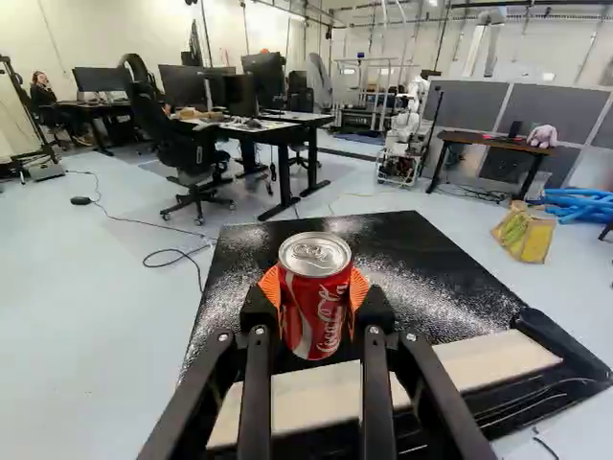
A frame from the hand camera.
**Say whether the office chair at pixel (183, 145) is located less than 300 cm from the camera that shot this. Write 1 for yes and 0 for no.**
1

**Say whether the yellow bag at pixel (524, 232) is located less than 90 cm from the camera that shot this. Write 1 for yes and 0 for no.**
0

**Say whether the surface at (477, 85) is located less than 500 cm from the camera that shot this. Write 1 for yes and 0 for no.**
1

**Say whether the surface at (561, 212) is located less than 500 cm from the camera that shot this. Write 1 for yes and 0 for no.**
1

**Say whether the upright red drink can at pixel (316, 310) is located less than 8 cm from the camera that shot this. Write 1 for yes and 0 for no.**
0

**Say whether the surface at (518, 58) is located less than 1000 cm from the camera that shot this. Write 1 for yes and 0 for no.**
1

